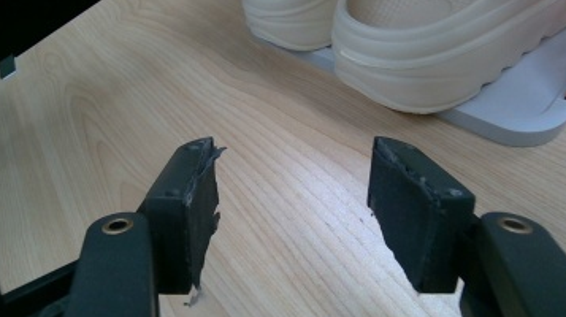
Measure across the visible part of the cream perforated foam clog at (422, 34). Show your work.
Actual size ≈ 12.6 cm
Opposite edges: (333, 34), (554, 34)
Apparent size = 554 - 333 = 221 px
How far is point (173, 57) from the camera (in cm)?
32.6
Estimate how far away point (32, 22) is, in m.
0.467
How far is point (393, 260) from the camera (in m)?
0.163
